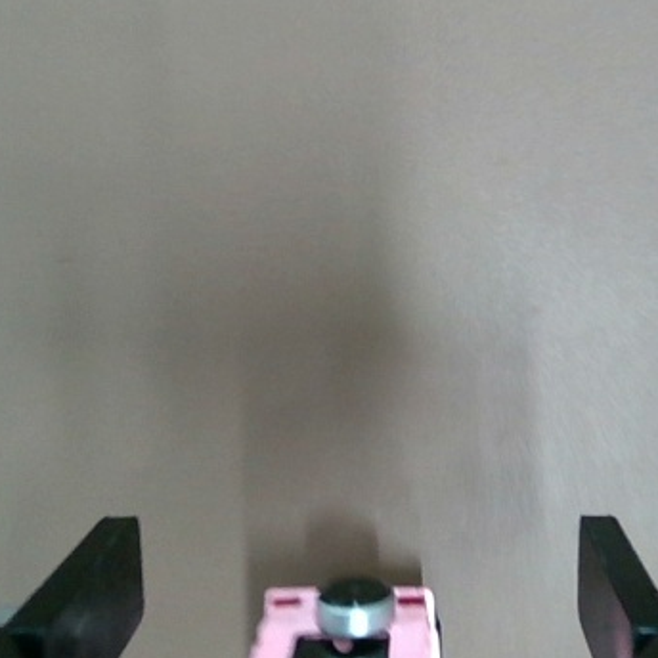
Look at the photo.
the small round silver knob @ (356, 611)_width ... 0.019 m.
